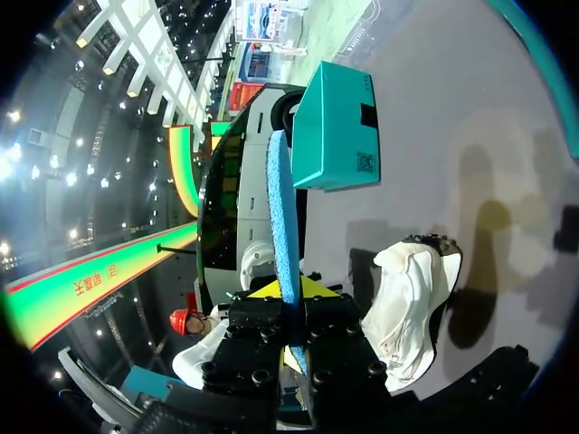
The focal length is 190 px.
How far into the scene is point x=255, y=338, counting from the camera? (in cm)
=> 6.7 cm
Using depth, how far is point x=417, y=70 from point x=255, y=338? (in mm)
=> 432 mm
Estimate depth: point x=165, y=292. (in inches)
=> 205.0 in
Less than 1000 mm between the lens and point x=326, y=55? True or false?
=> false
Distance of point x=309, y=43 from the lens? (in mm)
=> 3232 mm
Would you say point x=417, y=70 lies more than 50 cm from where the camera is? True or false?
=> false
